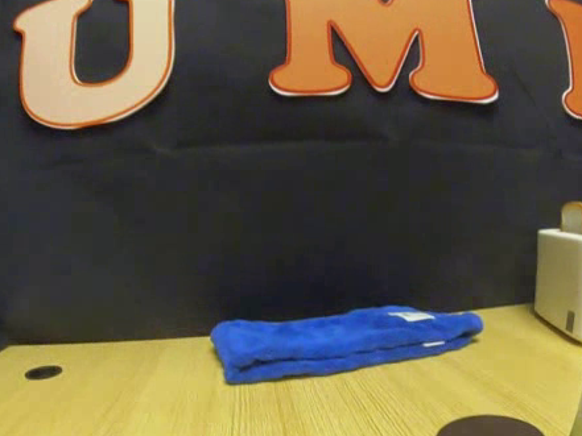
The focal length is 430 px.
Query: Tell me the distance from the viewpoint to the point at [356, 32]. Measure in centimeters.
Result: Close to 60.1 centimeters.
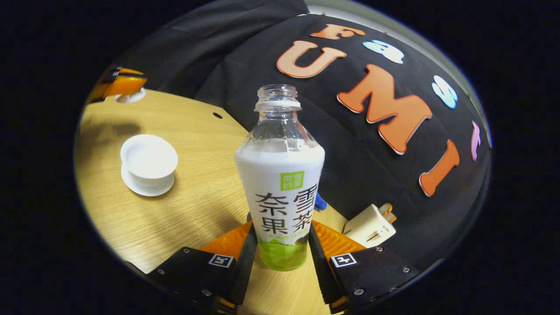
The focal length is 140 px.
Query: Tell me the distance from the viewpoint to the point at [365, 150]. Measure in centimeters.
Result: Close to 43.9 centimeters.
